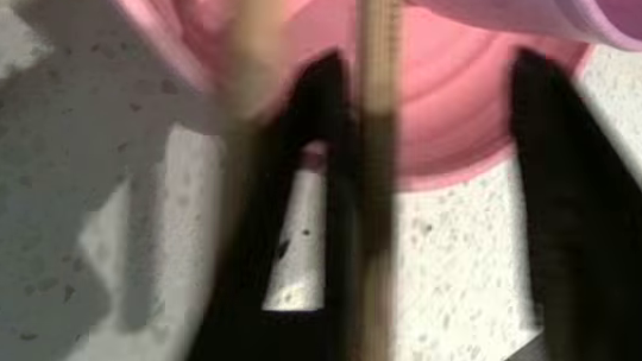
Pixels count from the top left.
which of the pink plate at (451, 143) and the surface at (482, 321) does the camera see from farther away The surface at (482, 321).
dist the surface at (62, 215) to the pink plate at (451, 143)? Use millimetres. 83 mm.
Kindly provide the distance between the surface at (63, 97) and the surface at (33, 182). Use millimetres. 14 mm.
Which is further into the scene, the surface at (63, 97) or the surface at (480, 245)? The surface at (480, 245).
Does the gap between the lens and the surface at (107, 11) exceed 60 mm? Yes.
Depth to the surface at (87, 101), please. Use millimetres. 129 mm.
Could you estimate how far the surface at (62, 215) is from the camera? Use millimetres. 129 mm.
